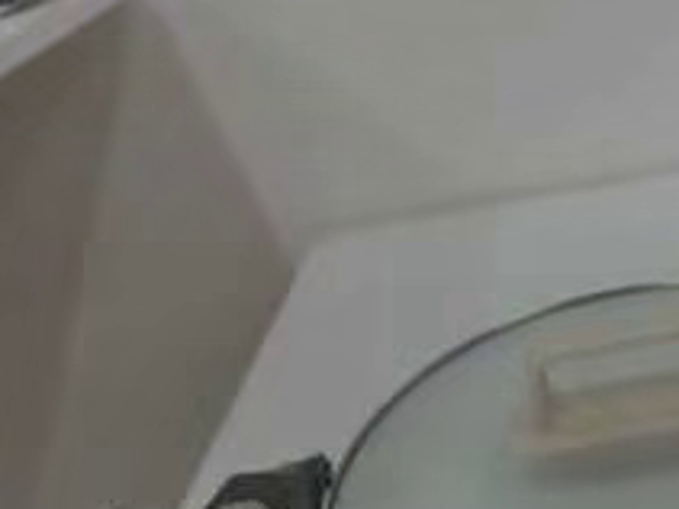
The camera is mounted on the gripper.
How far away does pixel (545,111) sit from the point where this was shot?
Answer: approx. 696 mm
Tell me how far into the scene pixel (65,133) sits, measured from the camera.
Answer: approx. 790 mm
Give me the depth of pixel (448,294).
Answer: approx. 631 mm
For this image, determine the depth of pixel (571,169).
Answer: approx. 710 mm
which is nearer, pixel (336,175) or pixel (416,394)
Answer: pixel (416,394)
